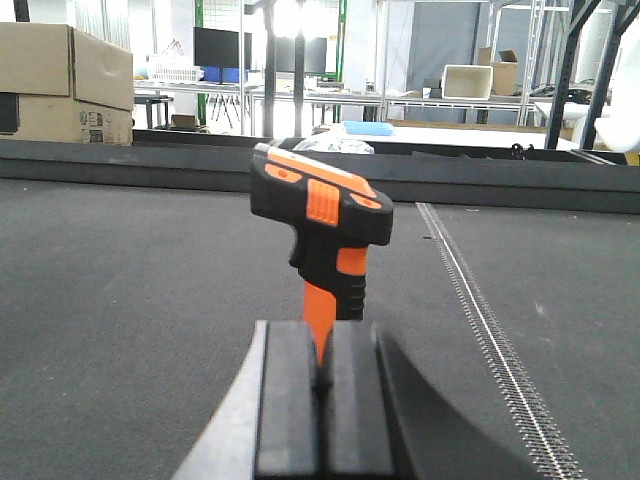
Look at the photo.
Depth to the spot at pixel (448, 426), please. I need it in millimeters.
Roughly 85 millimeters.

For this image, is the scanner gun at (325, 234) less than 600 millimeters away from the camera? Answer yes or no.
yes

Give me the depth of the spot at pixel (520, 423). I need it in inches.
Roughly 14.2 inches.

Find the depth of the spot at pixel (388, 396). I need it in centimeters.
It's 9.5 centimeters away.

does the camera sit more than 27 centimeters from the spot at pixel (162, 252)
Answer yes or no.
yes

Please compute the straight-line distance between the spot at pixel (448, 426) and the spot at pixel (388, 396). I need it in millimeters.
I'd say 13 millimeters.

